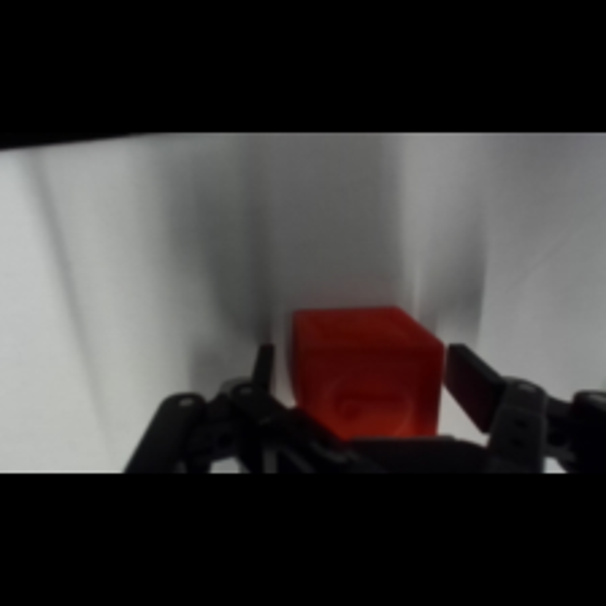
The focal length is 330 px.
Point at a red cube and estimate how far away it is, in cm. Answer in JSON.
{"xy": [358, 374], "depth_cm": 12.7}
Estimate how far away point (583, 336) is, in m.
0.176
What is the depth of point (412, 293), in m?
0.167
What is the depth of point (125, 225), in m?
0.153
